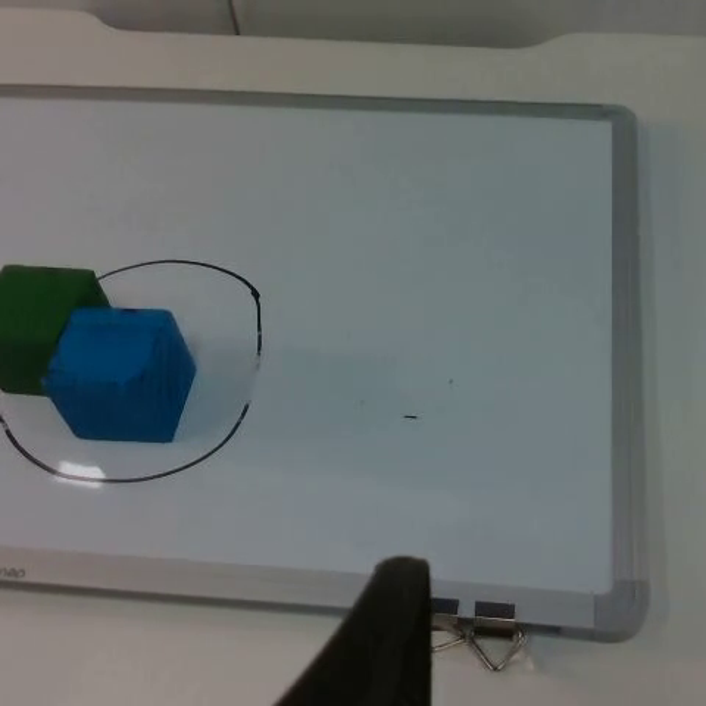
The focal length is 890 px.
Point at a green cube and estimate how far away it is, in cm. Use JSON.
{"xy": [40, 297], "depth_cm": 46.1}
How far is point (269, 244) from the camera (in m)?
0.557
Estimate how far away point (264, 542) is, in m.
0.426
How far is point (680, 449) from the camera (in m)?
0.456
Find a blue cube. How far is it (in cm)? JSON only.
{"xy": [122, 368], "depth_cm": 42.7}
